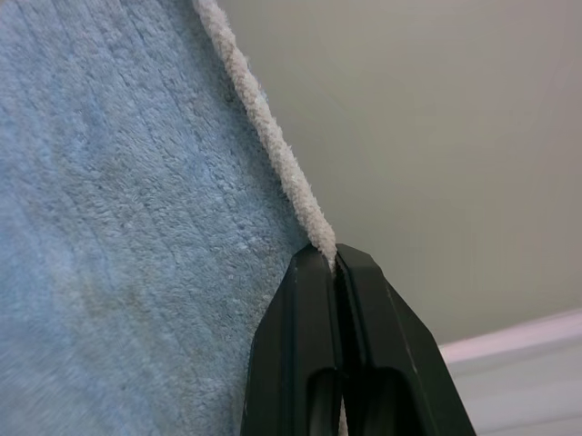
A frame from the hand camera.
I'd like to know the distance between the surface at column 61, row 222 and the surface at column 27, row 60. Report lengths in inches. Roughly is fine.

approximately 2 in

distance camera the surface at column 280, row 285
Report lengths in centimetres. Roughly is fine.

approximately 9 cm

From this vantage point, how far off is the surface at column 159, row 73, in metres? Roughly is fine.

approximately 0.09 m

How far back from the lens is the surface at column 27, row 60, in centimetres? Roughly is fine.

approximately 10 cm

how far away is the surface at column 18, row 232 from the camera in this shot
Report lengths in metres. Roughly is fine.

approximately 0.10 m

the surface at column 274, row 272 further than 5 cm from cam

yes

